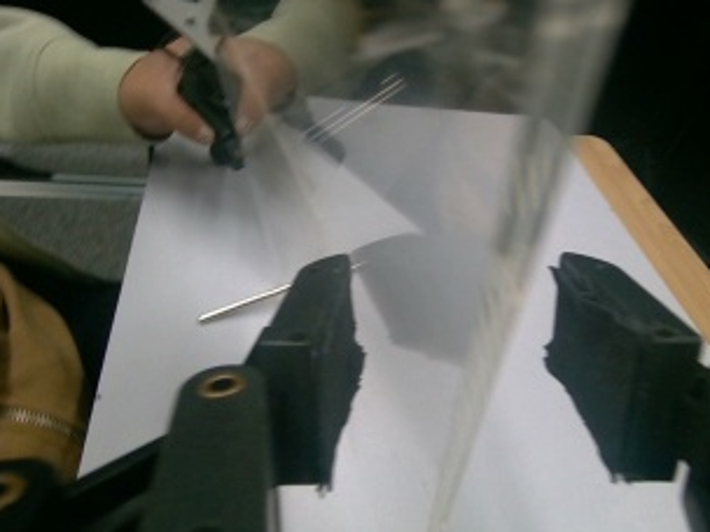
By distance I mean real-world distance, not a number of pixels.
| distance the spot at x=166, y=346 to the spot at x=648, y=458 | 34.4cm |
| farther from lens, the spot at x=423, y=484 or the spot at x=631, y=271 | The spot at x=631, y=271 |
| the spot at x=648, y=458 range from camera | 7.1cm |
